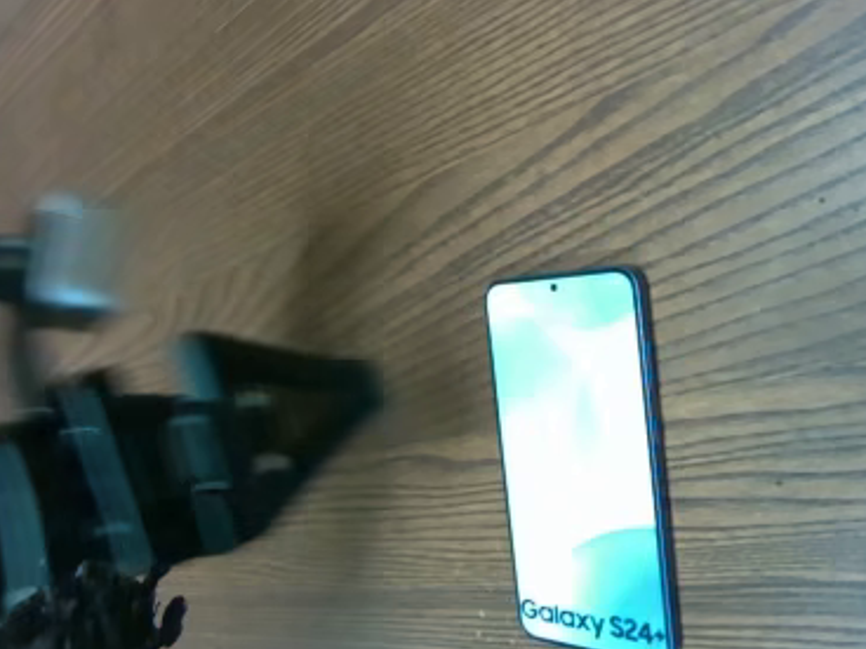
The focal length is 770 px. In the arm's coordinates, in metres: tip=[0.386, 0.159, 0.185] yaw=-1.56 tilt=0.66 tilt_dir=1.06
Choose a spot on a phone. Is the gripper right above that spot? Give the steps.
Phone: at (568, 318)
Spot straight below the gripper: (857, 377)
Gap right in the picture ~ -0.109 m
Gap up in the picture ~ 0.014 m
Picture right, in the arm's axes = (cos(yaw), sin(yaw)) = (cos(-1.56), sin(-1.56)) = (0.011, -1.000)
Picture up, in the arm's axes = (-sin(yaw), cos(yaw)) = (1.000, 0.011)
Move = gap right * picture right + gap up * picture up = -0.109 * (0.011, -1.000) + 0.014 * (1.000, 0.011) = (0.013, 0.109) m
Goal = tip + move = (0.386, 0.159) + (0.013, 0.109) = (0.399, 0.268) m
Length of the move = sqrt(0.013**2 + 0.109**2) = 0.110 m
Lined up (within 0.02 m)? 0.110 >= 0.02, so no
